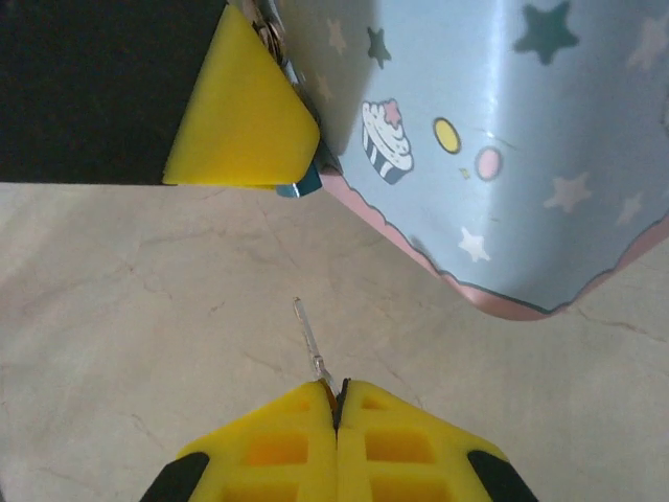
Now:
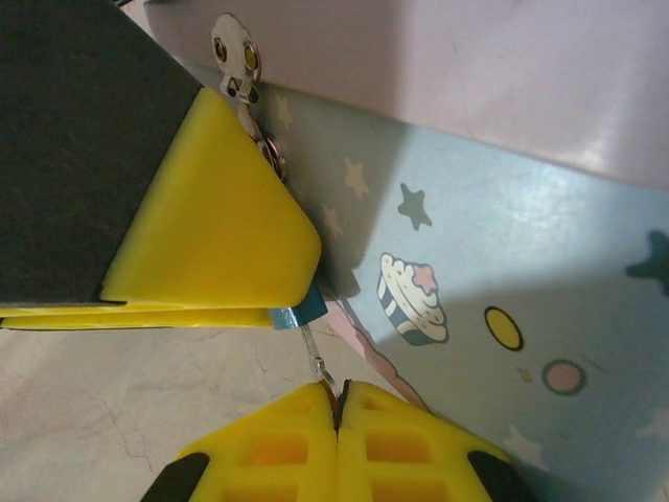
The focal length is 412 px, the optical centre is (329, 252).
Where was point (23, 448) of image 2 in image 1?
[47, 301]
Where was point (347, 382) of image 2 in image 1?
on the gripper
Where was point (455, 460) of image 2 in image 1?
on the gripper
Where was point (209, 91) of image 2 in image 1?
moved
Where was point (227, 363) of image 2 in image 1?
[232, 212]
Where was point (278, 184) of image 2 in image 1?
moved
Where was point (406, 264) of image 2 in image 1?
moved
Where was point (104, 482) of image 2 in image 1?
[129, 313]
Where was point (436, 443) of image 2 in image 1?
on the gripper
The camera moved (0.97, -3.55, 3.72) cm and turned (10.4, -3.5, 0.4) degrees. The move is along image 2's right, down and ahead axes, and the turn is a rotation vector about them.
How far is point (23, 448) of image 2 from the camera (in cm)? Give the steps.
Match in image 1: (47, 301)
Lens distortion: small
With the camera's turn undone = (47, 301) rotated by (-10.4, 3.5, -0.4) degrees = (73, 378)
Shift in y = 378 − 448 = -70 px
Pixels from centre = 378 − 252 = 126 px
Depth = (focal length × move down − pixels from centre × move ahead) ÷ shift = (412 × (-3.55) − 126 × 3.72) ÷ (-70) = (-1462.6 − 468.72) ÷ (-70) = -1931.32 ÷ (-70) = 27.6 cm
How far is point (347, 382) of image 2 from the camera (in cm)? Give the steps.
Match in image 1: it moves with the camera, so can't triangulate
Depth by eye ≈ 9.2 cm
